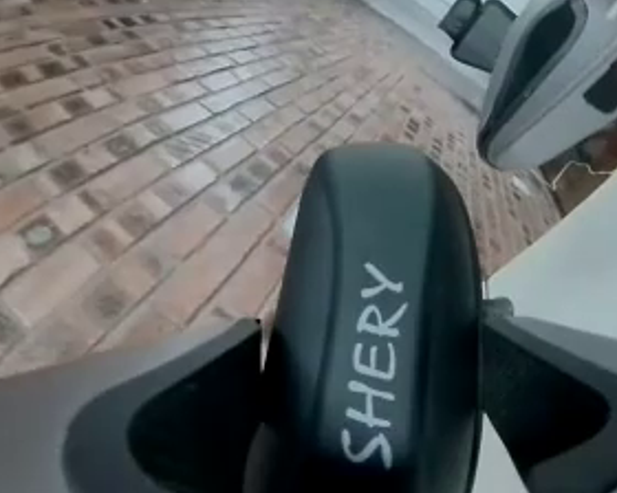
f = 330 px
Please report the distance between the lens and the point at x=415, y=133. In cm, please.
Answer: 109.8
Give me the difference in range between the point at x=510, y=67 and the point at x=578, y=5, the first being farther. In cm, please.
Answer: 4.4
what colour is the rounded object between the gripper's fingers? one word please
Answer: black
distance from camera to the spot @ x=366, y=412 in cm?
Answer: 9.2
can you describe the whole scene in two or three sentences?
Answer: a dark, rounded object with "shery" written on it in pale letters sits between two grey and black gripper fingers. behind it is a tilted view of a brick-patterned surface in reddish and tan tones. there's a pale surface on the right, and more grey and black equipment in the top right corner.
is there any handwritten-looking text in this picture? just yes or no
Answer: yes
